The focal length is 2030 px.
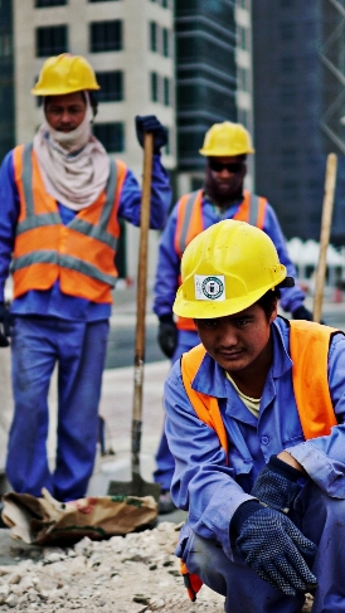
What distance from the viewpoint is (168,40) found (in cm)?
1676

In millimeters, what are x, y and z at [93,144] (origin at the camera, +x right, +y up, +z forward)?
(-380, 785, 9833)

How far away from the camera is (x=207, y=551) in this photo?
566cm

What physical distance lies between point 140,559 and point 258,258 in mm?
2400

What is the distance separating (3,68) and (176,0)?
4.83 m

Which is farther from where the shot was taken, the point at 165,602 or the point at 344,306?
the point at 344,306

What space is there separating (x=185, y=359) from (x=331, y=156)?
4.56 m

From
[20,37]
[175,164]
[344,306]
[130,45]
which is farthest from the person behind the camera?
[344,306]

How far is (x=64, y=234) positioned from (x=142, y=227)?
17.6 inches

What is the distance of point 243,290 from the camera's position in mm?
5461

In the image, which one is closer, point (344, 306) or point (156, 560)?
point (156, 560)

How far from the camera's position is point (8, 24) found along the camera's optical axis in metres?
17.2

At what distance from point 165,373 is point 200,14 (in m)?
7.42

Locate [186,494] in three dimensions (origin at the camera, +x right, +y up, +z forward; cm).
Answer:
(4, -53, 574)

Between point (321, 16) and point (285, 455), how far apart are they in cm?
817

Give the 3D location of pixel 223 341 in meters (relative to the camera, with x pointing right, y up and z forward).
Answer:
(0.14, -0.10, 5.49)

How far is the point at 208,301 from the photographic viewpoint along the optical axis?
5.46m

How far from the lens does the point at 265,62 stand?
14.4m

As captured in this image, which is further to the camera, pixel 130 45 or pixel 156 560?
pixel 130 45

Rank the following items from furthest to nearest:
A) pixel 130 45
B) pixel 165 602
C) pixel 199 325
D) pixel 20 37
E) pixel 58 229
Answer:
pixel 130 45
pixel 20 37
pixel 58 229
pixel 165 602
pixel 199 325

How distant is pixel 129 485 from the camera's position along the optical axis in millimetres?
9702

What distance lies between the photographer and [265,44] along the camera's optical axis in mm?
14434

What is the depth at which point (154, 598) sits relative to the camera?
21.9 ft
